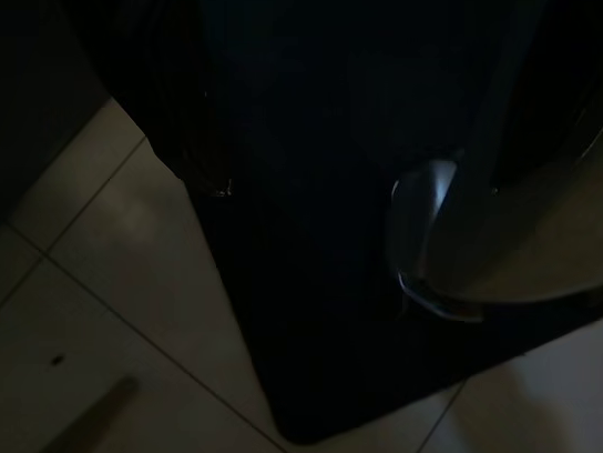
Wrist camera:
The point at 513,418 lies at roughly 54 cm from the camera.
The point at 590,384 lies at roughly 54 cm from the camera.
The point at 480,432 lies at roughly 55 cm from the camera.
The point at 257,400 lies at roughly 58 cm from the camera.
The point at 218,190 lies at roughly 11 cm from the camera.
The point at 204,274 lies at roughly 61 cm from the camera.
